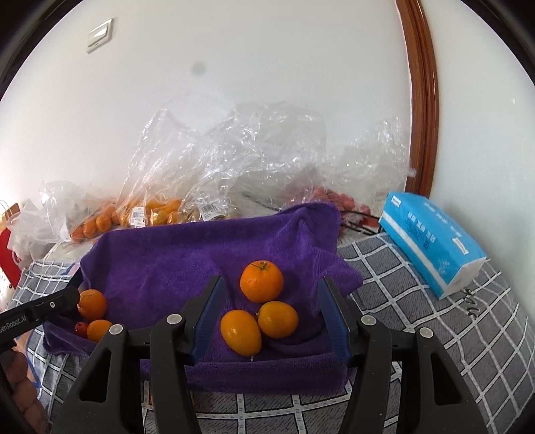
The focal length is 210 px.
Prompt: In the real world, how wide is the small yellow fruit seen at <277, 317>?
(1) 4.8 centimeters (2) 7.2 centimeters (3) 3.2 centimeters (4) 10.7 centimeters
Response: (3)

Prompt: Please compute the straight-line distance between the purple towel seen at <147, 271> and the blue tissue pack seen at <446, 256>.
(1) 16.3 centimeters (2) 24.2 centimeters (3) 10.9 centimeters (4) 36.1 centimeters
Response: (4)

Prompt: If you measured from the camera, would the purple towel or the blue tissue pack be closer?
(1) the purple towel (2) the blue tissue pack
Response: (2)

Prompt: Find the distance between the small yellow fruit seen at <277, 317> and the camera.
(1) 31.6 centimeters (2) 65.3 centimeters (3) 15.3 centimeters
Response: (3)

